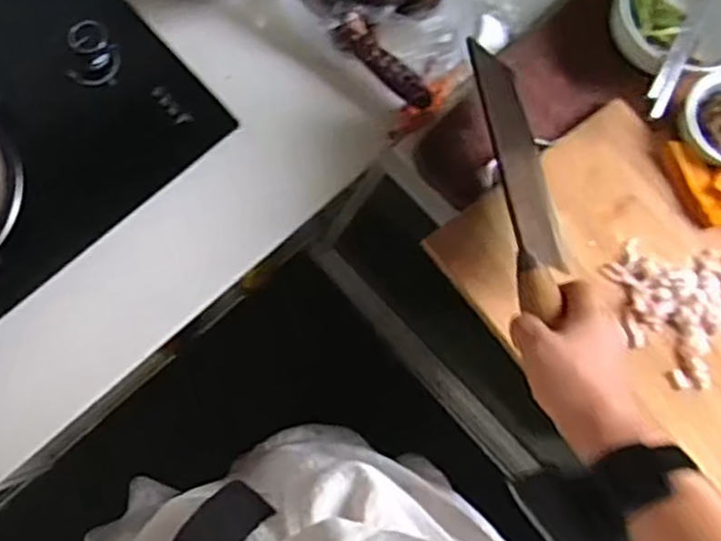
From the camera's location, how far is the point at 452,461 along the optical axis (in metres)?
1.417

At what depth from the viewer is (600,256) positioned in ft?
2.372

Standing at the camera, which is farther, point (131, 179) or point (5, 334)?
point (131, 179)

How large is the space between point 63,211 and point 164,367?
65.4cm

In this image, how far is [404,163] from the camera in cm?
75.3

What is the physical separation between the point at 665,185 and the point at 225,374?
0.915 meters

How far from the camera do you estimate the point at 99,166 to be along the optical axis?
2.395 feet

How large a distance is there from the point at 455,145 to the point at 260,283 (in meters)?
0.736

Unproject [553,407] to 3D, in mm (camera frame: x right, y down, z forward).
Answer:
(118, 88, 514)

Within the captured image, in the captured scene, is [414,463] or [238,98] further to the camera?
[414,463]

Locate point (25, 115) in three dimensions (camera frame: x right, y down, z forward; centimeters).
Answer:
(-36.0, -16.7, 69.7)

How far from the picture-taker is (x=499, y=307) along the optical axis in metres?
0.682

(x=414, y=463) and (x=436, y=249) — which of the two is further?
(x=414, y=463)

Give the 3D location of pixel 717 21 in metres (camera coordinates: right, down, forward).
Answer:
(0.328, -0.242, 0.767)

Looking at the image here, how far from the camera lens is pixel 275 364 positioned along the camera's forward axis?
143.6 centimetres

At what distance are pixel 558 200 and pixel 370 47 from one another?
0.761 ft

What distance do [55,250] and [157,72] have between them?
0.222m

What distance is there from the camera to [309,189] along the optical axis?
0.728m

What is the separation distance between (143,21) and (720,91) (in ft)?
1.878

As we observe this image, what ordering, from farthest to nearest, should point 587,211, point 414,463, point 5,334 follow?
1. point 414,463
2. point 587,211
3. point 5,334

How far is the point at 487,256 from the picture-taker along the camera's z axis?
0.696 m

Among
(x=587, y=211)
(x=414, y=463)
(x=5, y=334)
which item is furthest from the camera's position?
(x=414, y=463)

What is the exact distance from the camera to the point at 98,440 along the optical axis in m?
1.320
